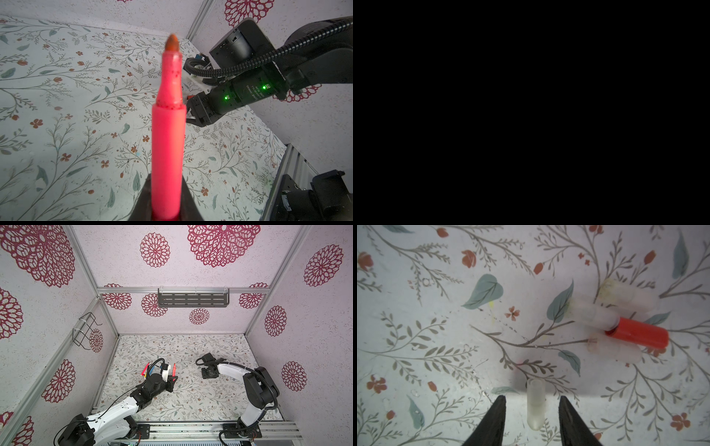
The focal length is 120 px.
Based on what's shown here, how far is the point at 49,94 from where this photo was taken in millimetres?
253

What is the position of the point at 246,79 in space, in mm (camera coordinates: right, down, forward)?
(132, -45, 203)

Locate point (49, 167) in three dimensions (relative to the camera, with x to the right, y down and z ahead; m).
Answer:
(-0.182, 0.086, 0.193)

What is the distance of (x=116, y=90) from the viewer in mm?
329

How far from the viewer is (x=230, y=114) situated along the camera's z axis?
0.489 meters

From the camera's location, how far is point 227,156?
0.356 metres

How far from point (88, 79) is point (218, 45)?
0.301 m

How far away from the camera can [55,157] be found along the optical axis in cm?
20.3

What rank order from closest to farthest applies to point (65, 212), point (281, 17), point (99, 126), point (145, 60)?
point (65, 212) < point (99, 126) < point (145, 60) < point (281, 17)

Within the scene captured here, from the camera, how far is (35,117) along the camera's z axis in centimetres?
22.1

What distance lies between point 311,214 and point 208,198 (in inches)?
9.98

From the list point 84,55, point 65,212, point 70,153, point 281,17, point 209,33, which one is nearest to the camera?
point 65,212

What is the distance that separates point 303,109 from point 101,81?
738 millimetres

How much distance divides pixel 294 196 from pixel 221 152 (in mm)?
203

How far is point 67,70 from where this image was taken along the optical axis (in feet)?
0.993

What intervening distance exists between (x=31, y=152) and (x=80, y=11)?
454mm

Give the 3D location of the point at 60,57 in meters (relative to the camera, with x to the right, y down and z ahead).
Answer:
(-0.268, -0.122, 0.314)

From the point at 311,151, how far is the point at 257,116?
224 millimetres

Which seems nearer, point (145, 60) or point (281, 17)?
point (145, 60)

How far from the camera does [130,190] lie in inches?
8.64

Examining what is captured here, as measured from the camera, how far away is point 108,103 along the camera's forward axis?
0.977 ft

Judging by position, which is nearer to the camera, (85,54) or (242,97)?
(242,97)

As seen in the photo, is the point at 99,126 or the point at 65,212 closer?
the point at 65,212
